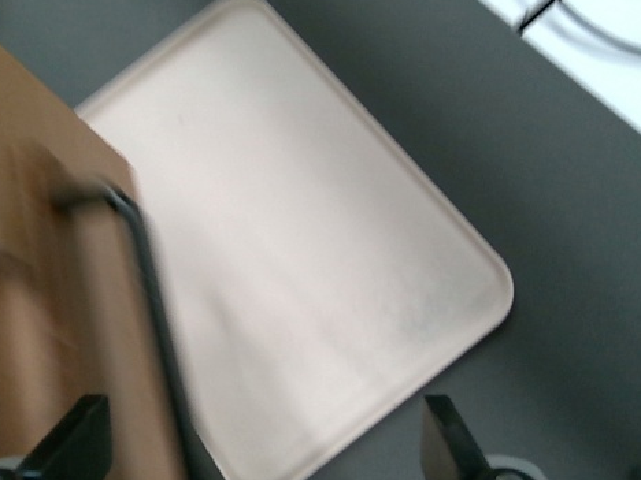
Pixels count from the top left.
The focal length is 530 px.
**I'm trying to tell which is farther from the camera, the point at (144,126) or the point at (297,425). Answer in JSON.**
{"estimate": "point at (144,126)"}

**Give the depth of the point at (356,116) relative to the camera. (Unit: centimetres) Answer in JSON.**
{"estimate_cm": 46.0}

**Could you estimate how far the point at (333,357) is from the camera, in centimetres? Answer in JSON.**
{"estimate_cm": 42.3}

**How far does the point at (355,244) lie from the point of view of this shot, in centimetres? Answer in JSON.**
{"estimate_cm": 43.9}

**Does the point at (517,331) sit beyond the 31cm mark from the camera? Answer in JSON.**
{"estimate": true}

